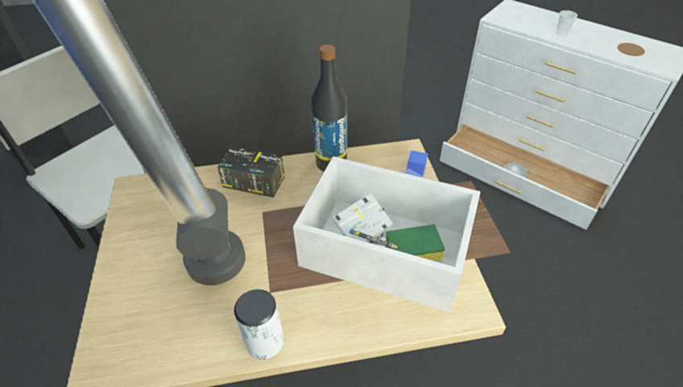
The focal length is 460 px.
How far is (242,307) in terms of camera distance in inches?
28.24

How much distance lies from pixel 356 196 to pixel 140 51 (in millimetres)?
625

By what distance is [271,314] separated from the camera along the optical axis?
0.710m

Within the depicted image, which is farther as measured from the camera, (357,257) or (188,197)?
(357,257)

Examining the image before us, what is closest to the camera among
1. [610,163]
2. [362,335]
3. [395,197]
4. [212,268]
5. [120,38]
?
[120,38]

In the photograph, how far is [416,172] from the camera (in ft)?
3.414

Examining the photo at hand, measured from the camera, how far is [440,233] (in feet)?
3.166

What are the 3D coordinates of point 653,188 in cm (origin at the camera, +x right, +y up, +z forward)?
(156.1, 2.6, 232.0)

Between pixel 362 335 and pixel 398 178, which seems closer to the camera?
pixel 362 335

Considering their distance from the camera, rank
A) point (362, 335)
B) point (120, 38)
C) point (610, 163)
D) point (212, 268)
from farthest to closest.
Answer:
point (610, 163)
point (212, 268)
point (362, 335)
point (120, 38)

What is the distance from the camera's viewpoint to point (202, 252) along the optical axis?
0.825 metres

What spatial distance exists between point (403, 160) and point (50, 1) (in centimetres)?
79.1

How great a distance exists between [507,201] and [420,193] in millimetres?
1498

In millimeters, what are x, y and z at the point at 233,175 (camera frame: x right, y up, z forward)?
(-238, 40, 1027)

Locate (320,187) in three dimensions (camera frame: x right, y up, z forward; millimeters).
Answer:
(-41, 12, 898)

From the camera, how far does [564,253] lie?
6.728 feet

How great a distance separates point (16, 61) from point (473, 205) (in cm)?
228.0

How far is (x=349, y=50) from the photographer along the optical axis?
1.200 metres

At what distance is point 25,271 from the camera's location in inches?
79.57

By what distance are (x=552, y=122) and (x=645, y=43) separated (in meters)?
0.460

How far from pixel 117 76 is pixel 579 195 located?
2.229 m

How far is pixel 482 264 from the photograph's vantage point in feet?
6.610

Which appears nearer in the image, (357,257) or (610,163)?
(357,257)
